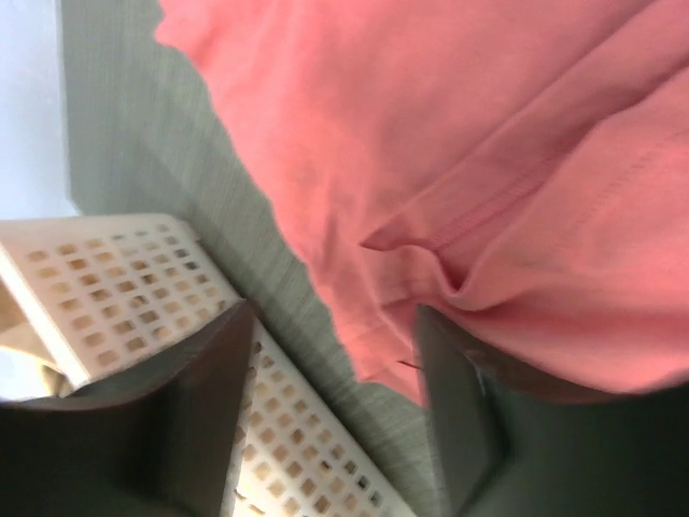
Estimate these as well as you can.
* **distance from camera to pixel column 515, row 326:** 5.8 inches
* **closest to lens, pixel column 252, row 82 or pixel column 27, row 168:** pixel column 252, row 82
* **est. distance pixel column 187, row 93 to pixel column 505, row 261:** 7.4 inches
* **measured distance pixel column 515, row 326 to pixel column 320, row 276:** 3.5 inches
